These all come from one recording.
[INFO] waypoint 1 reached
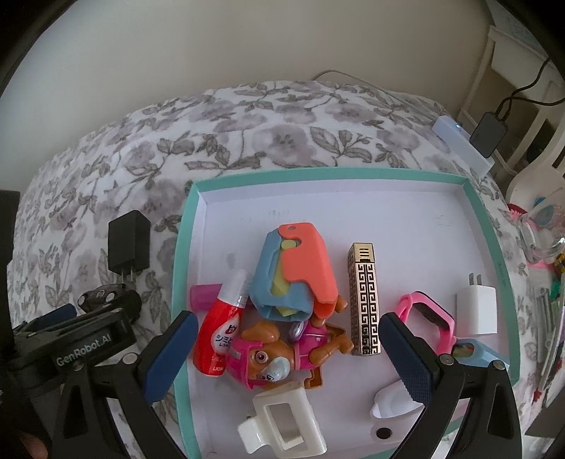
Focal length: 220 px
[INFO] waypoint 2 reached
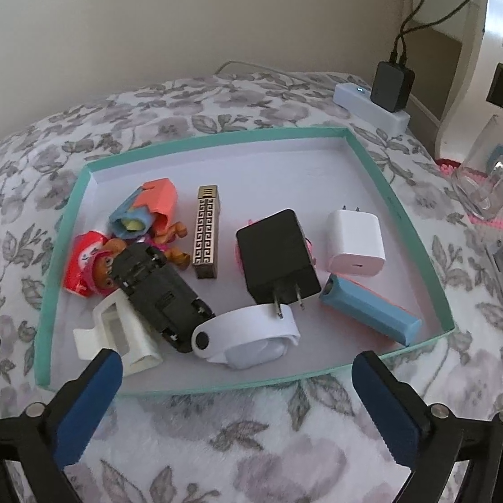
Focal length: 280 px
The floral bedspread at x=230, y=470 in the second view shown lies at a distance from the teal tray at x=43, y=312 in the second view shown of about 6.8 in.
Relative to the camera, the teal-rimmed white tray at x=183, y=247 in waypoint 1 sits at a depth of 6.1 in.
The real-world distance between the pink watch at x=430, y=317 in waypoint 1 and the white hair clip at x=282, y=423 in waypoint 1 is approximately 5.1 in.
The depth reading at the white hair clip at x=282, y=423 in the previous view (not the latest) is 4.1 in.
